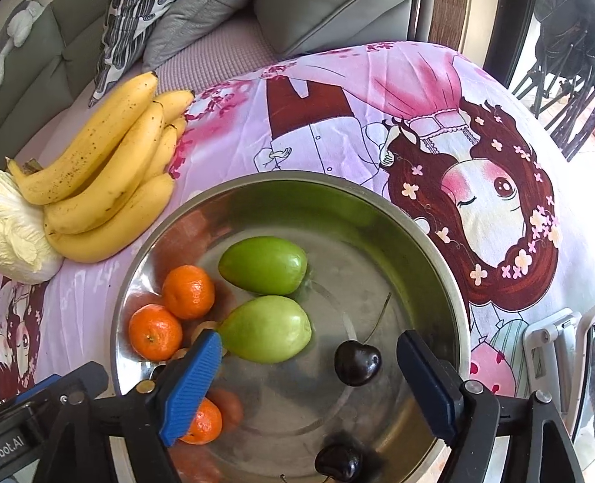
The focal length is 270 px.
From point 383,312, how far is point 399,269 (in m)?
0.029

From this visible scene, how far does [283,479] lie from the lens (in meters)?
0.120

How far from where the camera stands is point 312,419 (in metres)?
0.138

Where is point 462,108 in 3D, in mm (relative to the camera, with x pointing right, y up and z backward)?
(159, 133, -200)

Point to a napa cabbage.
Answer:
[2, 227]

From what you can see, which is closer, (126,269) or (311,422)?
(311,422)

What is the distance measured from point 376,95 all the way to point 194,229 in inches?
8.25

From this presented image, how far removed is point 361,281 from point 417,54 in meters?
0.299

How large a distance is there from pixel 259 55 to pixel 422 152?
0.290 metres

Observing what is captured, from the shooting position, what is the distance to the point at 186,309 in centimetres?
15.5

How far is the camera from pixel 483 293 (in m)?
0.140

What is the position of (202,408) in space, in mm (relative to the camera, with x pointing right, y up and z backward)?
(-59, -100, -131)

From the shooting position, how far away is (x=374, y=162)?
19.5 cm

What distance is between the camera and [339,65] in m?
0.262

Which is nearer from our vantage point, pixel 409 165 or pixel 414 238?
pixel 414 238

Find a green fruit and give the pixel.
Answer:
[267,334]

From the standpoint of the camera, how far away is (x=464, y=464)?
0.113 feet

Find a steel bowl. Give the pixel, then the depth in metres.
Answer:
(424, 240), 0.136 metres

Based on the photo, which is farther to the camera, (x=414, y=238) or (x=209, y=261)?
(x=209, y=261)

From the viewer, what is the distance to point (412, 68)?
239 mm
